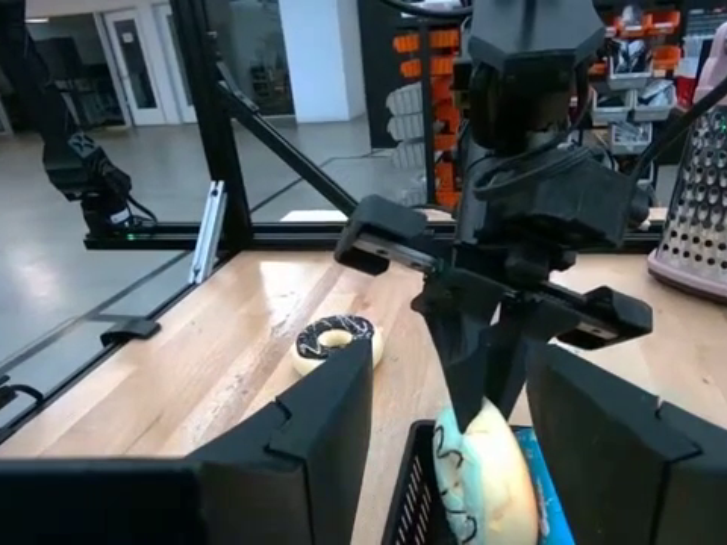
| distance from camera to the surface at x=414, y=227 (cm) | 25.0 |
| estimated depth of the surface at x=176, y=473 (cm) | 3.6 |
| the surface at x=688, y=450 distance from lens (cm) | 5.7 |
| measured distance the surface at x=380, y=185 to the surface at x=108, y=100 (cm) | 342.5 |
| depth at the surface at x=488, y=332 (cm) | 25.2 |
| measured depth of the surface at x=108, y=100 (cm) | 515.8 |
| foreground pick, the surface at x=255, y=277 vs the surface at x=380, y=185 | surface at x=255, y=277 |
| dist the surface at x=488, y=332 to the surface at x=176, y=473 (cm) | 23.1 |
